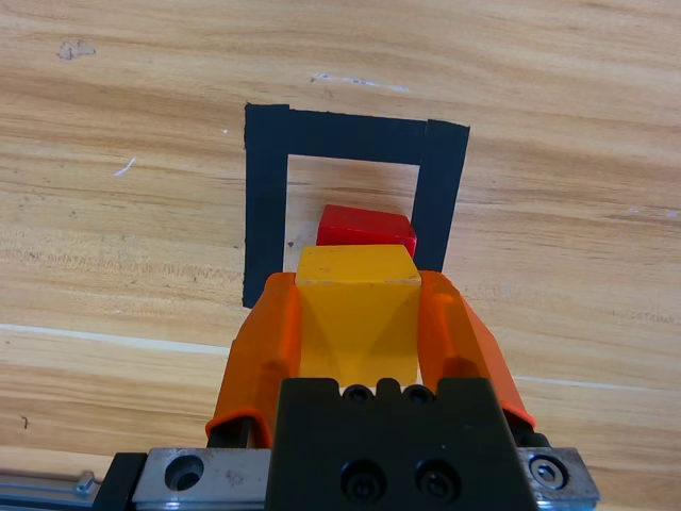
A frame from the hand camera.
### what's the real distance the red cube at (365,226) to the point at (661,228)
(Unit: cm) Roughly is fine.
Approx. 15 centimeters

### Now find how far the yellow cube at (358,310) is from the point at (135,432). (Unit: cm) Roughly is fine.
Approx. 20 centimeters

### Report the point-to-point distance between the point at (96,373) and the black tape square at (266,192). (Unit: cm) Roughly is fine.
Approx. 15 centimeters

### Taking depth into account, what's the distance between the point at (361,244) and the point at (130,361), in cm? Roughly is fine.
Approx. 16 centimeters

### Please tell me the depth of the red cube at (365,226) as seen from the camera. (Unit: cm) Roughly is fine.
Approx. 17 centimeters

